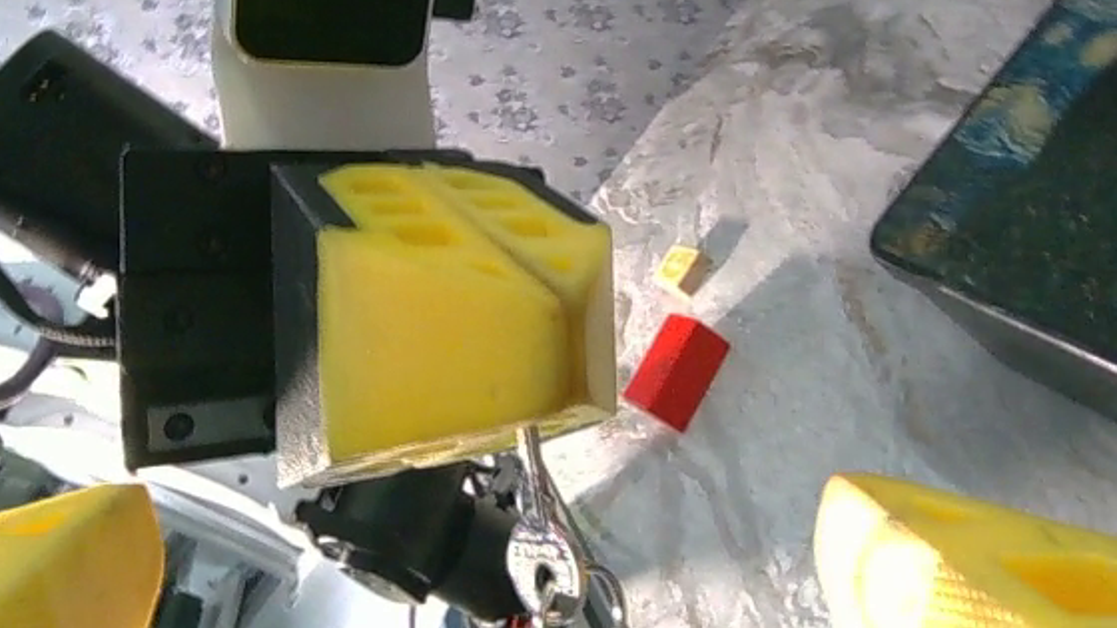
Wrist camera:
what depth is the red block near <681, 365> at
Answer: The depth is 44.5 centimeters.
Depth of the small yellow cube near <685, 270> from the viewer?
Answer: Close to 51.2 centimeters.
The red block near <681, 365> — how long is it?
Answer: Around 5.8 centimeters, longest side.
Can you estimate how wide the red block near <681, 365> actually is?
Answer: 3.9 centimeters
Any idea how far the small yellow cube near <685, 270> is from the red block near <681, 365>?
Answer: Close to 8.6 centimeters.
